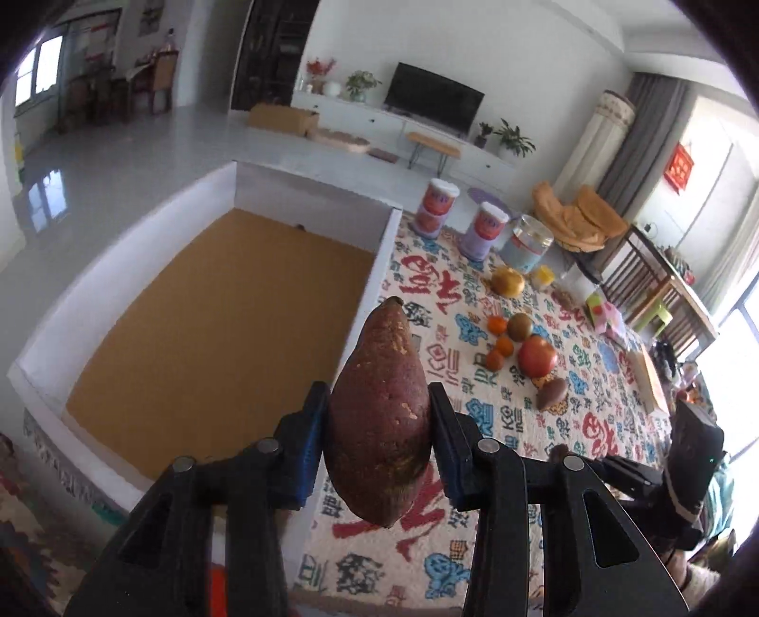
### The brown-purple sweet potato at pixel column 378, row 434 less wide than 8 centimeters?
yes

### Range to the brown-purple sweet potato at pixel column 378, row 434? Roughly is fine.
9 centimeters

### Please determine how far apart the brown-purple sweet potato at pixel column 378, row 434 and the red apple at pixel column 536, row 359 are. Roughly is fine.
39 centimeters

